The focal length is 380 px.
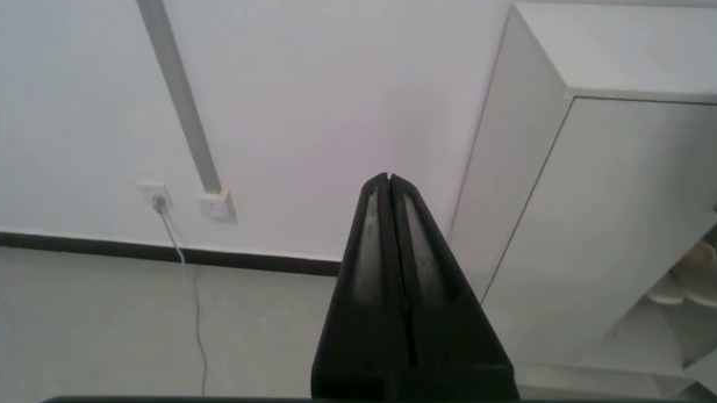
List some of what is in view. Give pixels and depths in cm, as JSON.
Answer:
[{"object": "cabinet", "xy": [533, 164], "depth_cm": 41.5}]

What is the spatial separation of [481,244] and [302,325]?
0.51 meters

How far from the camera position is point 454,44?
0.56 m

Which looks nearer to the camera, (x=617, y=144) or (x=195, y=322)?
(x=617, y=144)

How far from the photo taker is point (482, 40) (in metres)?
0.55

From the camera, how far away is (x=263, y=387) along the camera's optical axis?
81.4cm

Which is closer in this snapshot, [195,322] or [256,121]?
[256,121]

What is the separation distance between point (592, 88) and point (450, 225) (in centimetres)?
51.7

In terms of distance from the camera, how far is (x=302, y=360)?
33.45 inches

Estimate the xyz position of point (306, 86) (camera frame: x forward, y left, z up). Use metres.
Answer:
(0.627, 0.088, 0.190)

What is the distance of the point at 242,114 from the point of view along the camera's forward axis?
2.213 ft

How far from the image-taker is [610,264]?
0.51 m

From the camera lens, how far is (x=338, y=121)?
0.67 meters

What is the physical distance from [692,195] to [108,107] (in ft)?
2.90

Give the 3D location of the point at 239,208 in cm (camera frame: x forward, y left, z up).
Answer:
(84.8, 26.7, -1.6)

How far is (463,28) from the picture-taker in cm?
54.7

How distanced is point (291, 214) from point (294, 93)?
30.3cm

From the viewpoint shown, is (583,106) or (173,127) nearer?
(583,106)
